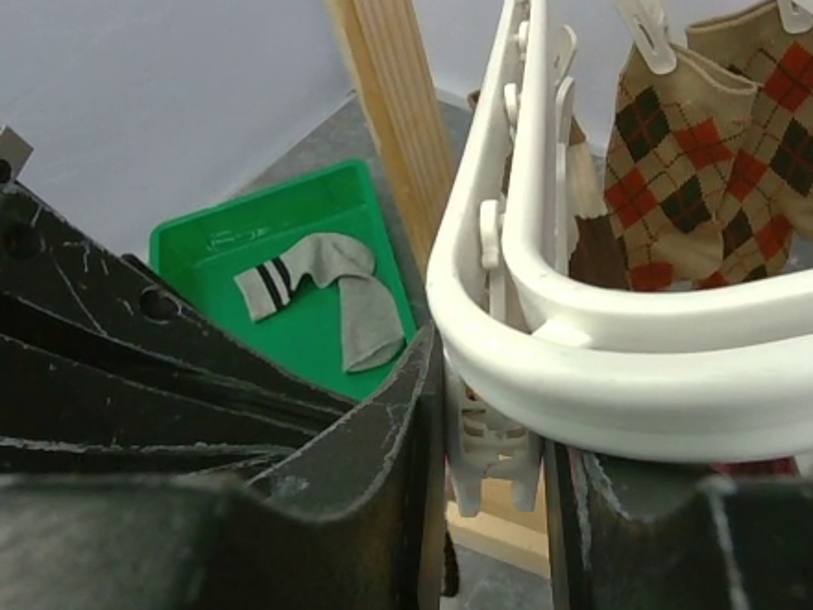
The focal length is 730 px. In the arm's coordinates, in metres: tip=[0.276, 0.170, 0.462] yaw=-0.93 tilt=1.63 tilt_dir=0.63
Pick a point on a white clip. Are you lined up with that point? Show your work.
White clip: pixel (496, 450)
Going straight down, the gripper lands at: (496, 348)
Gap right in the image ~ 0.001 m
Gap up in the image ~ -0.027 m
Image right, in the arm's axes = (cos(yaw), sin(yaw)) = (cos(-0.93), sin(-0.93)) = (0.598, -0.802)
Image up, in the arm's axes = (-sin(yaw), cos(yaw)) = (0.802, 0.598)
Move = gap right * image right + gap up * image up = 0.001 * (0.598, -0.802) + (-0.027) * (0.802, 0.598) = (-0.021, -0.017) m
New position = tip + move = (0.276, 0.170) + (-0.021, -0.017) = (0.255, 0.153) m
Length of the move = sqrt((-0.021)**2 + (-0.017)**2) = 0.027 m
Lined up (within 0.02 m)? 0.027 >= 0.02, so no
